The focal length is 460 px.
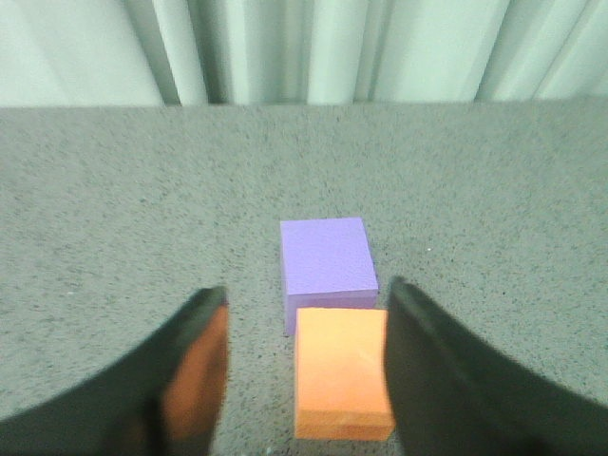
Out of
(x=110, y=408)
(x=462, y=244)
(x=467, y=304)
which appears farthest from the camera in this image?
(x=462, y=244)

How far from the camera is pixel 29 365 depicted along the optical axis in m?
0.32

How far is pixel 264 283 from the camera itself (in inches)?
14.69

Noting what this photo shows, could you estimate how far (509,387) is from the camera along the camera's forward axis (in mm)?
72

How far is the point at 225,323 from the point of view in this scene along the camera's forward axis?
10.9cm

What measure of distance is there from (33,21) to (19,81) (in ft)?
0.26

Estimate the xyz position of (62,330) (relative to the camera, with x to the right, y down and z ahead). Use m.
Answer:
(-0.176, 0.089, 0.340)

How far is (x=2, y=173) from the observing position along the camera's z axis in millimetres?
437

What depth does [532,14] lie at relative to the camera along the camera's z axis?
0.47 m

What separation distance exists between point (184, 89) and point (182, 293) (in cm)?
24.3

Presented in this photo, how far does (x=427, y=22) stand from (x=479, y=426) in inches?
18.09

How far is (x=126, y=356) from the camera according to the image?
8.2 cm

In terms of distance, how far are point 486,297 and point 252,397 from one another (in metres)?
0.20

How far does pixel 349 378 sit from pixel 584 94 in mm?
486

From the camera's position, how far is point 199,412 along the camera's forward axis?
0.09 m

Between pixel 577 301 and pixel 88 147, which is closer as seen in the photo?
pixel 577 301

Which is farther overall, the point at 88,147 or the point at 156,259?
the point at 88,147

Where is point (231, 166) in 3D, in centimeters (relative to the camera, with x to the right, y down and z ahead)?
(-7.2, -3.9, 45.7)

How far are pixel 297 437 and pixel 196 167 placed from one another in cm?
26.2

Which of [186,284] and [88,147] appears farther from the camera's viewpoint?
[88,147]

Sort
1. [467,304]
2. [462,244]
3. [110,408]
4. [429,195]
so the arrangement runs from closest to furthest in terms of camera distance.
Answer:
[110,408], [467,304], [462,244], [429,195]

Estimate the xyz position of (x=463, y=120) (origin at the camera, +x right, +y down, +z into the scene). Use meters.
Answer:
(0.177, -0.097, 0.522)

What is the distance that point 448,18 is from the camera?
0.46 metres
